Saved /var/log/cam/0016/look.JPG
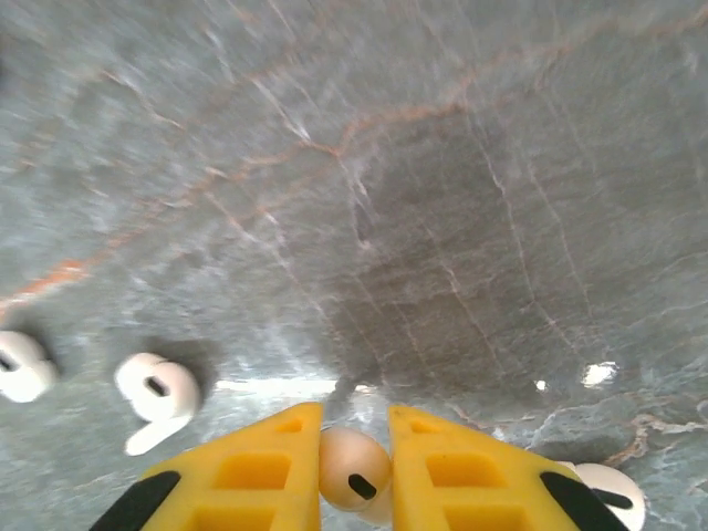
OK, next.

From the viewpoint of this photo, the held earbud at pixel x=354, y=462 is 8.4cm away.
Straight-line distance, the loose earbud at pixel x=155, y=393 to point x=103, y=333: 2.9cm.
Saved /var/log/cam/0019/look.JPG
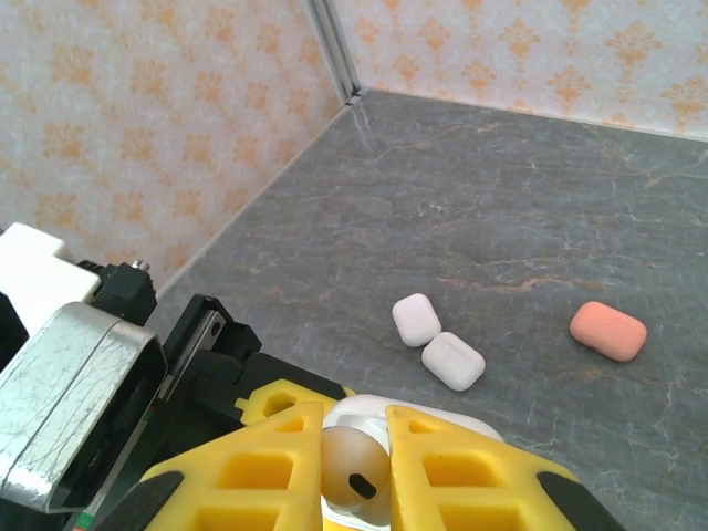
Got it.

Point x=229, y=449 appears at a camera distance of 7.0cm.
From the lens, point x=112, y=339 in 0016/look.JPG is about 12.5cm away.
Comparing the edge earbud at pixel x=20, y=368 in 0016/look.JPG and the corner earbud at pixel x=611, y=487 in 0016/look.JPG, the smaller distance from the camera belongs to the corner earbud.
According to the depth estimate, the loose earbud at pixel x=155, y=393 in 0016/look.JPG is 11.1cm from the camera.
